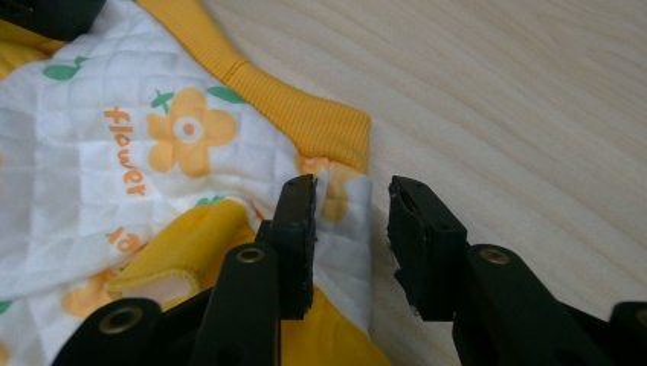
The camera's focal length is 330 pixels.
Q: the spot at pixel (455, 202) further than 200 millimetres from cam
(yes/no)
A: No
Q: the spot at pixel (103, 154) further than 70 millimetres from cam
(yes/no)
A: Yes
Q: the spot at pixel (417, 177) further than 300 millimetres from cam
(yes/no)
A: No
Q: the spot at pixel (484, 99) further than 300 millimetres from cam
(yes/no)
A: No
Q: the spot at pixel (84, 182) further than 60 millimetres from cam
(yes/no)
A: Yes
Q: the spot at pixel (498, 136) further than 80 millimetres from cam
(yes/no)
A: Yes
